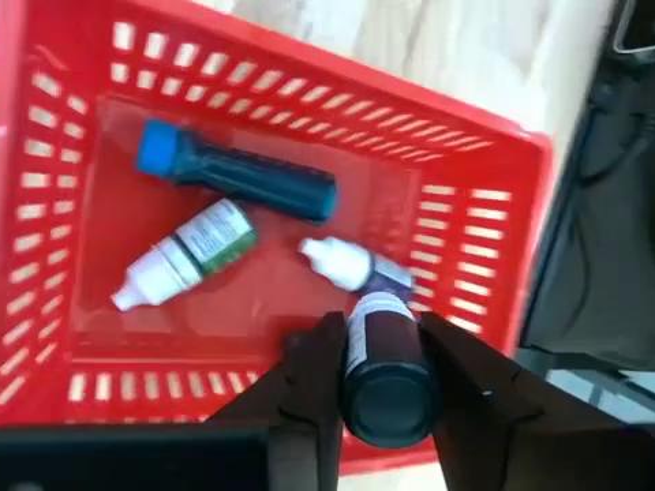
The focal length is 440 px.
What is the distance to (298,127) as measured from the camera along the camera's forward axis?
0.153m

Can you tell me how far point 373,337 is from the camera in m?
0.087

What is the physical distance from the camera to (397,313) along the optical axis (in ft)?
0.331

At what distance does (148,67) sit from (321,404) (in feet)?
0.320

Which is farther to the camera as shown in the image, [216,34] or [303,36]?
[303,36]

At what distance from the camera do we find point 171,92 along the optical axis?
0.131 meters

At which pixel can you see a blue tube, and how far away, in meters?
(239, 172), 0.140 meters

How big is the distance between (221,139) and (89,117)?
41mm

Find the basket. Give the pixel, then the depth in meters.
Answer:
(34,205), 0.101 meters

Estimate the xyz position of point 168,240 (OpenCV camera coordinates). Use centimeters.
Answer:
(-5.0, -0.1, 14.0)

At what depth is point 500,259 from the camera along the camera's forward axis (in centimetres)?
15.8

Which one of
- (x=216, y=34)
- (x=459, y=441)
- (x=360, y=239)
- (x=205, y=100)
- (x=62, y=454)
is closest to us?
(x=62, y=454)

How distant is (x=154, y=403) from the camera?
0.135 m

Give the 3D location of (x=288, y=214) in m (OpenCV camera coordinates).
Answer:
(-0.013, -0.010, 0.153)

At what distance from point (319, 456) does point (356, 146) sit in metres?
0.127

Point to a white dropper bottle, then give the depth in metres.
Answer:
(178, 255), 0.138 metres

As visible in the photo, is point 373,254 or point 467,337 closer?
point 467,337

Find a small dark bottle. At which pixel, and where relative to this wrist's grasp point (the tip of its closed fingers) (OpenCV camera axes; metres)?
(384, 375), offset (-0.003, 0.002, -0.033)

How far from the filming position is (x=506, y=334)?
0.509 ft

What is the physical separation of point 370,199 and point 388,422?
119 mm

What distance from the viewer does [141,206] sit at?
14.6 centimetres
